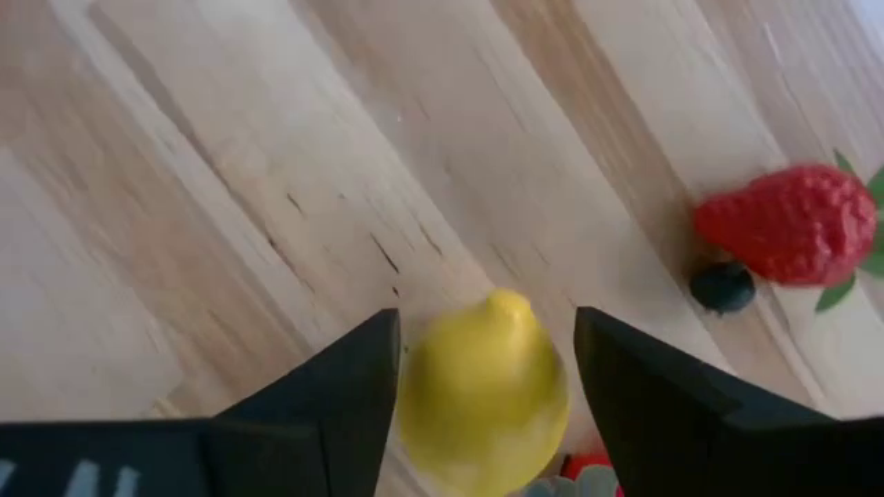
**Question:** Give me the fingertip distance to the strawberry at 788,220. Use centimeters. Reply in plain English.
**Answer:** The Euclidean distance from the gripper fingertips to the strawberry at 788,220 is 7 centimeters.

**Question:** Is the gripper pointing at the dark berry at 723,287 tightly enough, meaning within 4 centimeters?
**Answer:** no

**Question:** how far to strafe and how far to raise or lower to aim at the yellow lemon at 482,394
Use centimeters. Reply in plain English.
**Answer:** For a straight-on approach to the yellow lemon at 482,394, shift the end effector 0 centimeters left and 1 centimeter down.

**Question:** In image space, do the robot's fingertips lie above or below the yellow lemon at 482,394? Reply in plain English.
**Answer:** In the image, the robot's fingertips are above the yellow lemon at 482,394.

